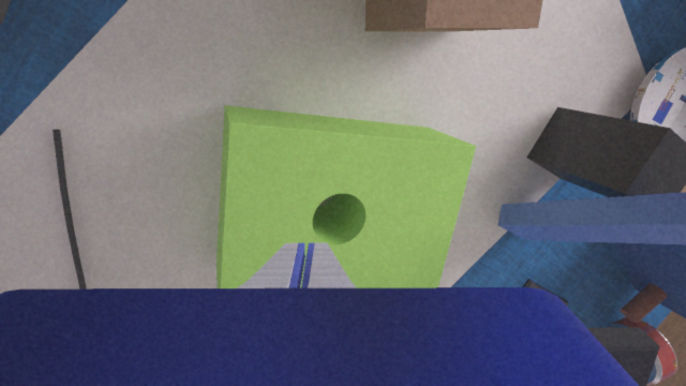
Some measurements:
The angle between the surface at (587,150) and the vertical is 0 degrees.
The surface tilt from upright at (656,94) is 90 degrees.
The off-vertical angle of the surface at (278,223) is 90 degrees.
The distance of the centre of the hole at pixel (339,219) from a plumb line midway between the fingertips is 81 mm.
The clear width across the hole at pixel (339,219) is 41 mm.
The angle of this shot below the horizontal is 62 degrees.
